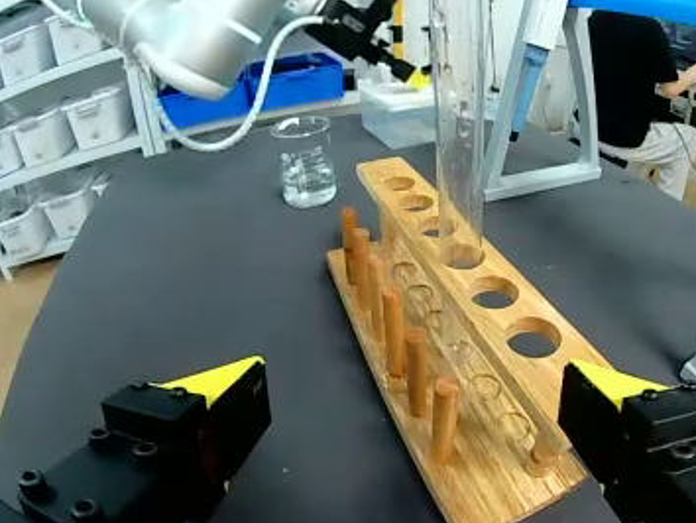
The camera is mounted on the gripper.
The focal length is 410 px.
In the comparison between the tube located at <459, 113> and pixel <333, 185>, the closer to the camera is the tube located at <459, 113>.
In the comparison between pixel <142, 290> and pixel <348, 488>, the closer to the camera is pixel <348, 488>.
In the comparison between pixel <494, 352> and pixel <335, 28>, the closer to the camera is pixel <494, 352>.
Relative to the camera, pixel <419, 500> sits at a depth of 17.8 cm.
The distance of pixel <142, 290> from the tube located at <459, 113> is about 31.8 cm.
